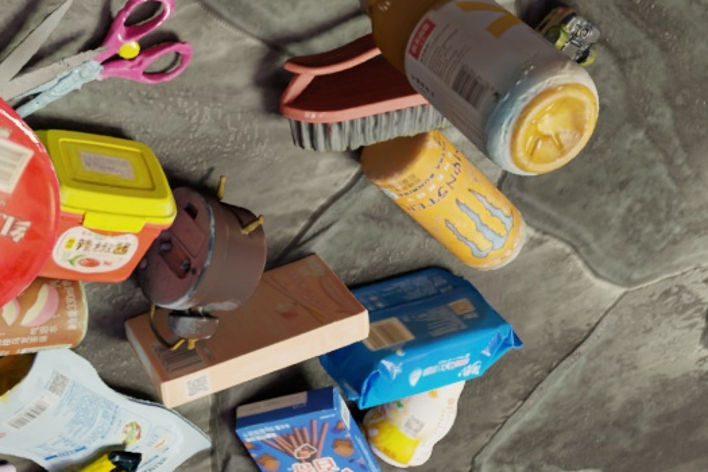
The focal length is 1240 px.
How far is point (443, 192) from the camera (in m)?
0.876
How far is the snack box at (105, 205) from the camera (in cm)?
78.9
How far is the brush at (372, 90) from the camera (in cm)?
82.5
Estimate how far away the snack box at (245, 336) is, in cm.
88.9
